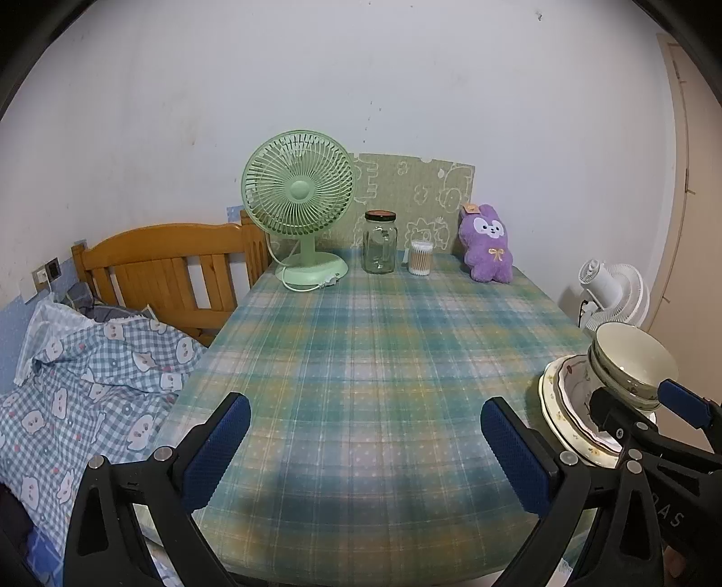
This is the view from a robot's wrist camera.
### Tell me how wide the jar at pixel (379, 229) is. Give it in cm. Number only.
7.7

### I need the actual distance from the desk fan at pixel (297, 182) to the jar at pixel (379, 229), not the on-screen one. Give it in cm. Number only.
22.3

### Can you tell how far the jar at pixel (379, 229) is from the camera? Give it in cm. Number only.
59.2

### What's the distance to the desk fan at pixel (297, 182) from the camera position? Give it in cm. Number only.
43.3

